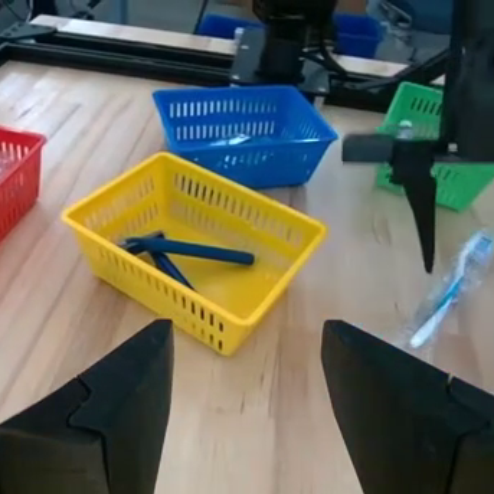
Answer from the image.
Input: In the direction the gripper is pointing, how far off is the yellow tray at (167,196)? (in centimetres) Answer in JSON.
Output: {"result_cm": 29.1}
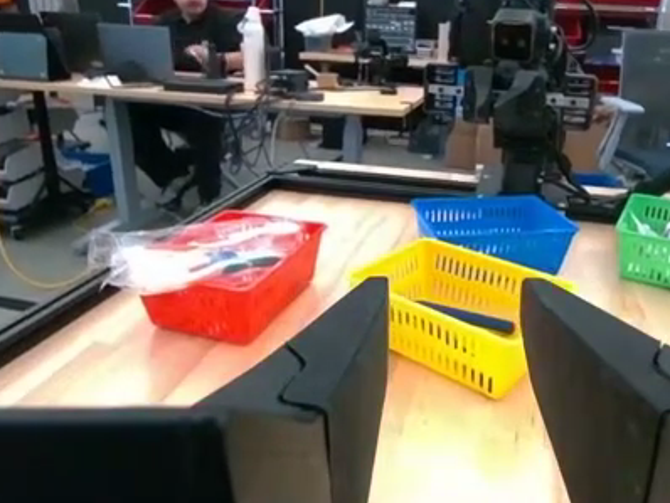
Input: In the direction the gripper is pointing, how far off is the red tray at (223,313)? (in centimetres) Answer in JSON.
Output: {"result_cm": 26.7}
